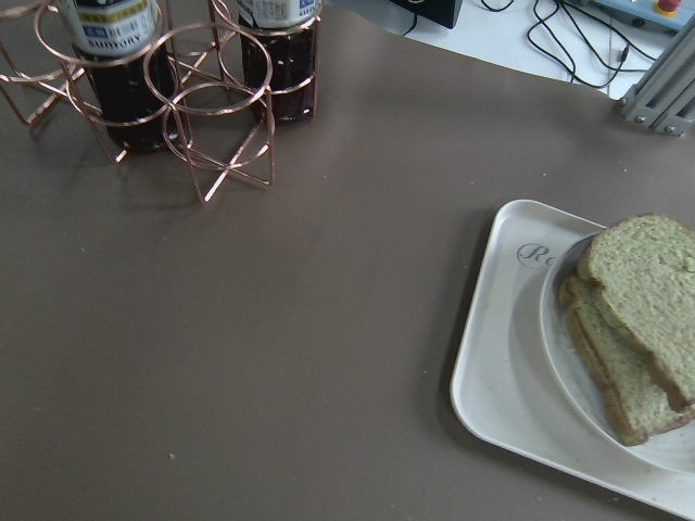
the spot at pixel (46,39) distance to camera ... 19.6 in
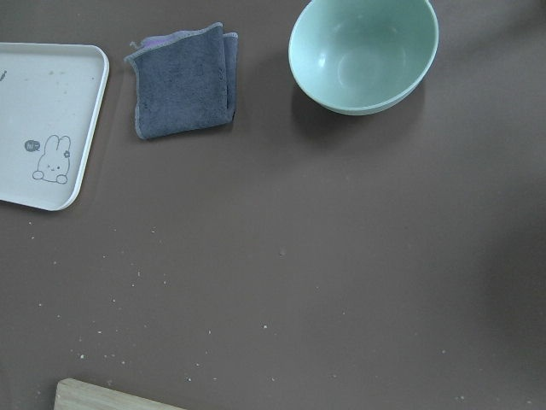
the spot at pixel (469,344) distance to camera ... 13.6 in
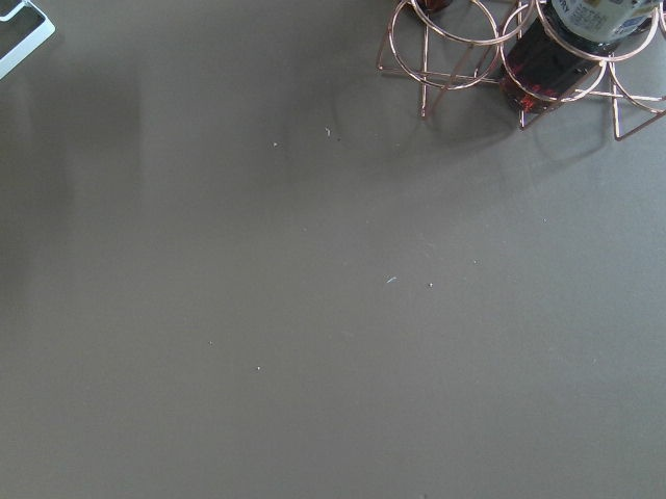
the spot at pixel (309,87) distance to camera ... 16.5 in
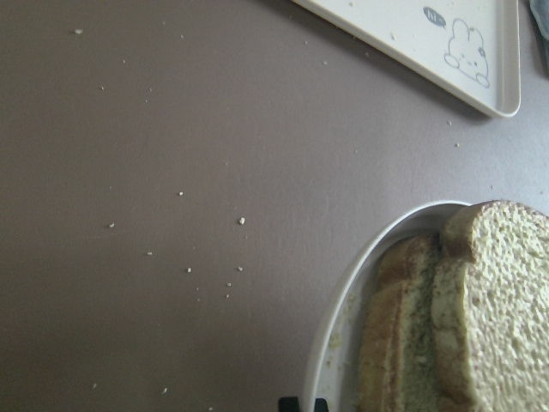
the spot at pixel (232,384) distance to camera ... 8.7 in
